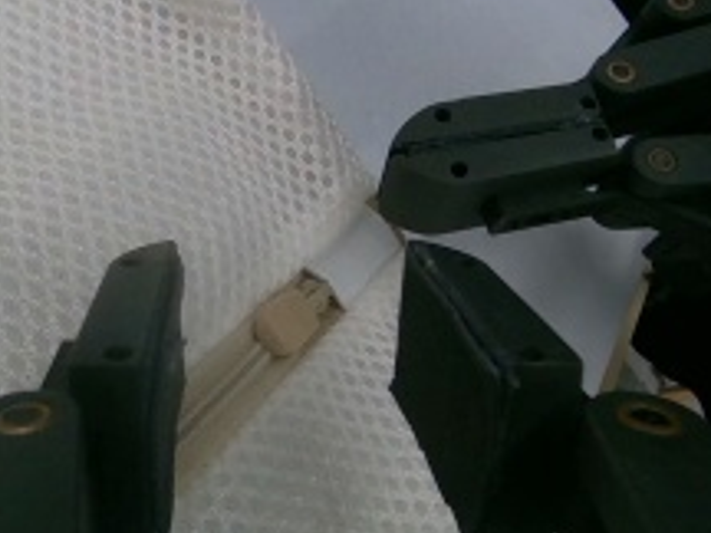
Pixel (149, 432) sits 7.1 centimeters from the camera.
When pixel (21, 429) and pixel (278, 343) are compared by distance to the camera, the closer is pixel (21, 429).
Pixel (623, 70) sits 15.2 centimeters from the camera.
The camera sees pixel (548, 281) at a depth of 23.5 centimeters.
The vector from pixel (521, 439) to pixel (548, 281) has a length of 16.4 centimeters.
Seen from the camera, pixel (521, 439) lies at a depth of 7.7 centimeters.
